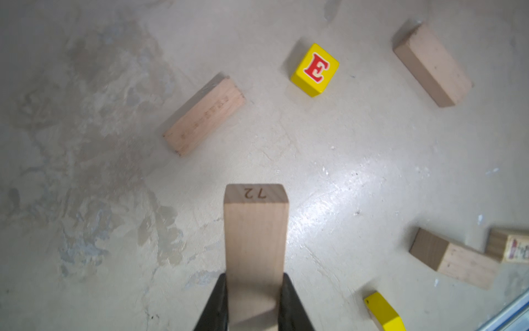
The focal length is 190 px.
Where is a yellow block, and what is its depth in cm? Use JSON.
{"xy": [316, 69], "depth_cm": 15.6}
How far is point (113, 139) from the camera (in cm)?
17.2
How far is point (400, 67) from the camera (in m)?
0.182
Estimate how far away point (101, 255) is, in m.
0.182
